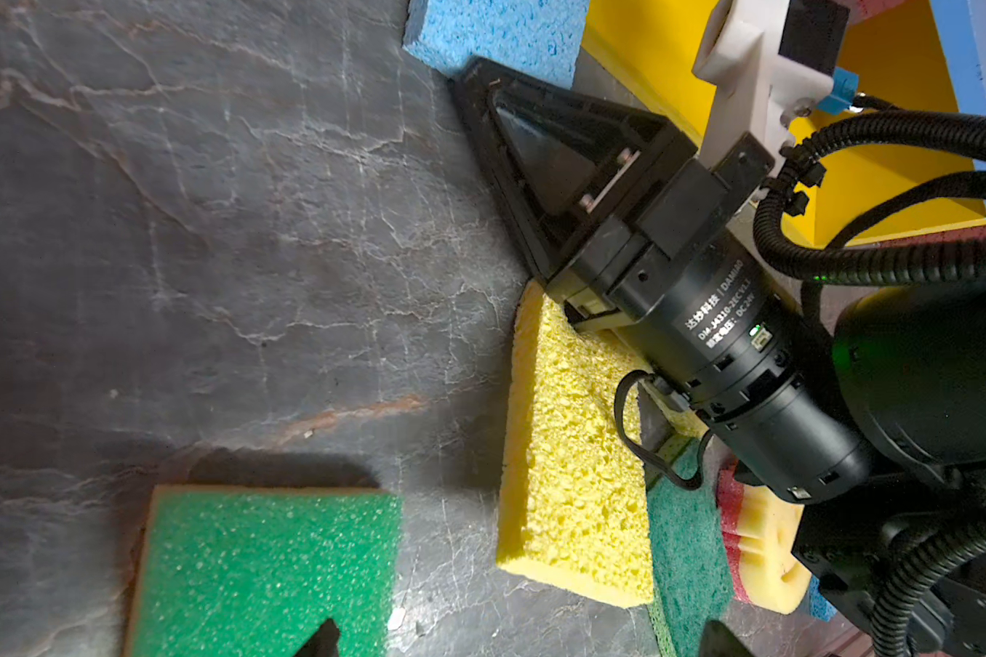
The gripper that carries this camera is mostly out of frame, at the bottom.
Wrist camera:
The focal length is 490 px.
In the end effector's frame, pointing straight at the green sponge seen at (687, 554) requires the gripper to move down.
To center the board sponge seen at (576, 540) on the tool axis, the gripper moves 0.9 in right and 1.8 in down.
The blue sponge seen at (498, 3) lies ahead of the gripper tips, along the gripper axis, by 6.8 in.
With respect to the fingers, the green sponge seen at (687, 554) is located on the right.
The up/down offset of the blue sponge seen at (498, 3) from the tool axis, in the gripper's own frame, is 4.8 in up.
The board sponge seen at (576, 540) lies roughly 3.6 in from the fingertips.
